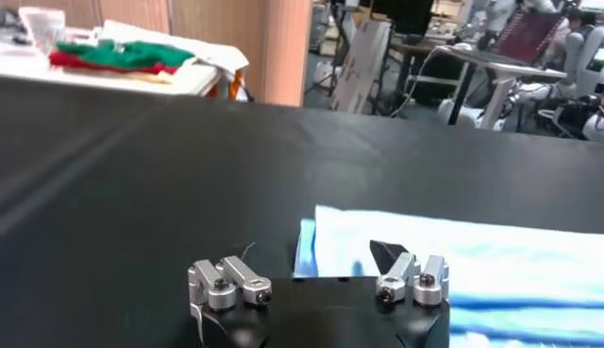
[INFO] the spot at column 29, row 215 distance from viewpoint (meters): 0.268
[INFO] the spot at column 139, row 85 distance from lens (meters): 0.579
[INFO] greater camera distance (the spot at column 480, row 147, the spot at column 159, row 36): spot at column 159, row 36
[INFO] depth to the spot at column 333, row 102 (meters): 3.198
[INFO] measured depth of the spot at column 500, row 61 (meters): 1.525
[INFO] lens-to-spot at column 247, row 109 distance (meters): 0.540
